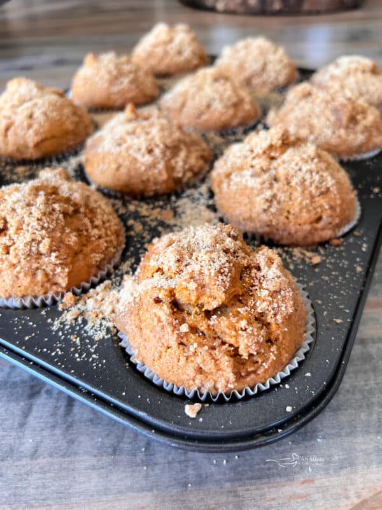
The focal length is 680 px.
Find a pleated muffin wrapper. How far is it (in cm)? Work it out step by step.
Position in the image: (234, 392)
Endpoints: (156, 384), (311, 344)
Apparent size = √((311 - 156)² + (384 - 344)²) = 160 px
True size ≈ 5.7 cm
Distance = focal length · true size / apparent size = 680 · 5.7 / 160 = 24.2 cm
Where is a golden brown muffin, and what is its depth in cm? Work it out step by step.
Position in the image: (212, 310)
Endpoints: (121, 290), (304, 333)
Apparent size = √((304 - 121)² + (333 - 290)²) = 188 px
True size ≈ 6.7 cm
Distance = focal length · true size / apparent size = 680 · 6.7 / 188 = 24.2 cm
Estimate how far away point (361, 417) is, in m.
0.249
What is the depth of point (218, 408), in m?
0.232
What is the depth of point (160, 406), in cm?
23.3
